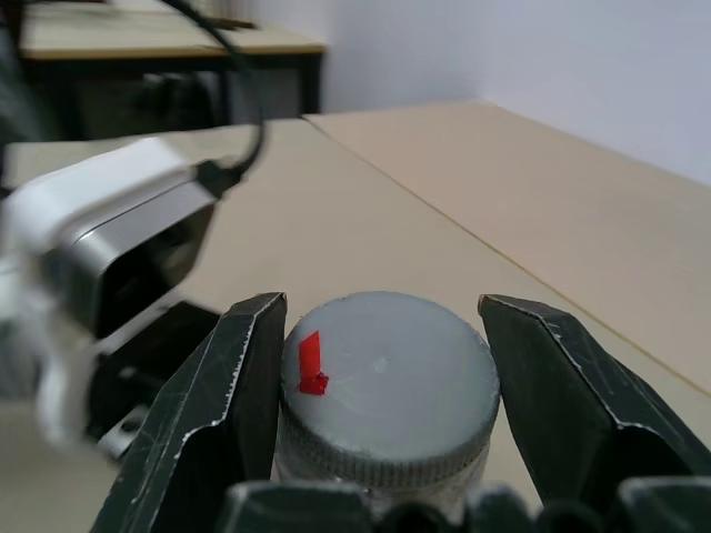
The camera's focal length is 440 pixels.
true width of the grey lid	0.04 metres.
